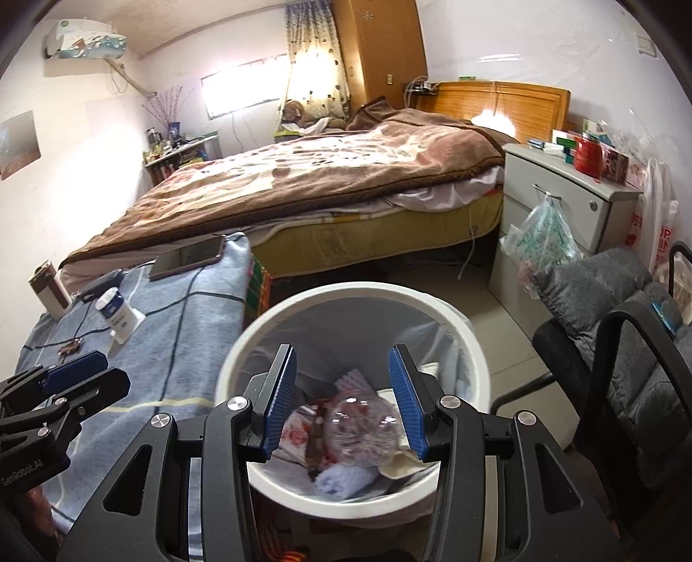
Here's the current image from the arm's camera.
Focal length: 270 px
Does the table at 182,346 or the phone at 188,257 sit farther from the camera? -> Looks like the phone.
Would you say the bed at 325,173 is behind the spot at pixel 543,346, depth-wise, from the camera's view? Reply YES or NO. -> YES
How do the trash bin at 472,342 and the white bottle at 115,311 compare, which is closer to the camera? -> It looks like the trash bin is nearer.
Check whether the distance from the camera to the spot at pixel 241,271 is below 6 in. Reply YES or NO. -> NO
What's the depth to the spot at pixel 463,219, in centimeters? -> Approximately 77.1 cm.
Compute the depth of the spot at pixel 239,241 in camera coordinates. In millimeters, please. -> Estimated at 449 mm.
